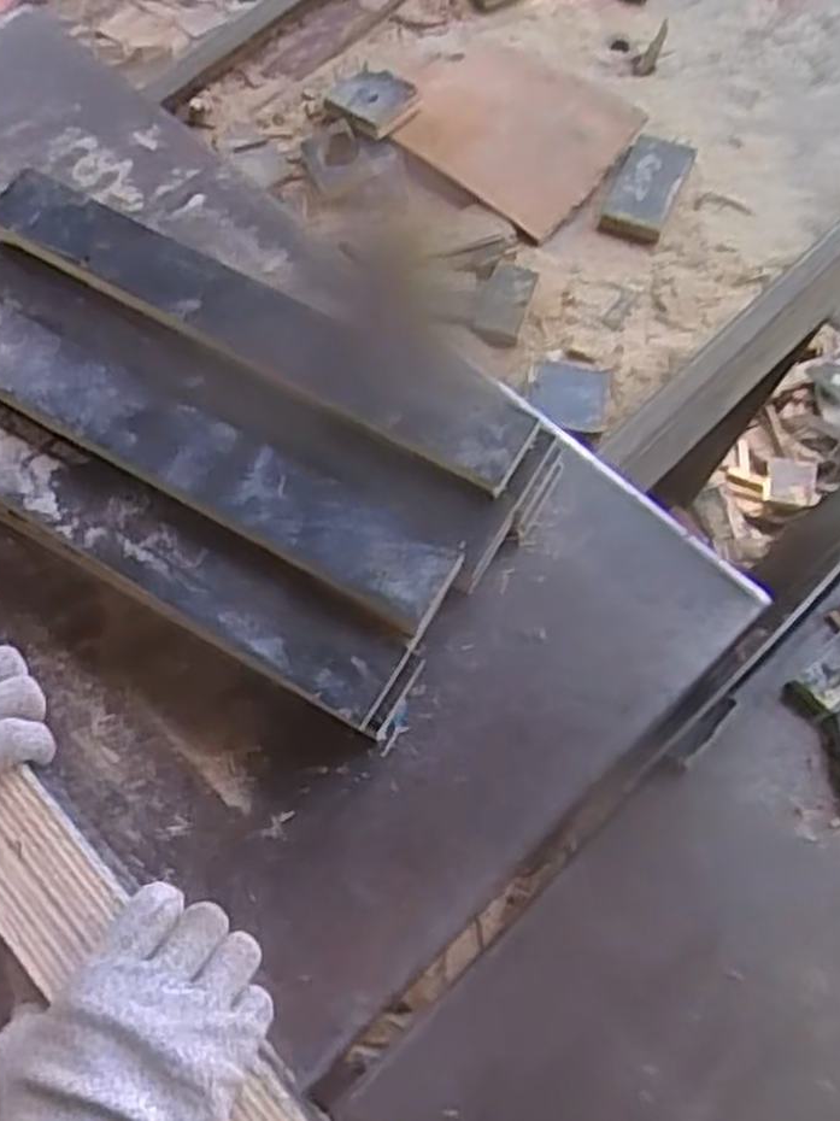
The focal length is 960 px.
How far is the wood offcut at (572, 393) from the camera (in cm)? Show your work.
Opposite edges: (524, 393), (609, 393)
True size ≈ 5.9 cm
Apparent size = 609 - 524 = 85 px
Depth = focal length × true size / apparent size = 960 × 5.9 / 85 = 66.6 cm
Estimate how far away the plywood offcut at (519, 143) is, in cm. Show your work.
Opposite edges: (403, 69), (586, 198)
True size ≈ 17.7 cm
Apparent size = √((586 - 403)² + (198 - 69)²) = 224 px
Depth = focal length × true size / apparent size = 960 × 17.7 / 224 = 75.9 cm
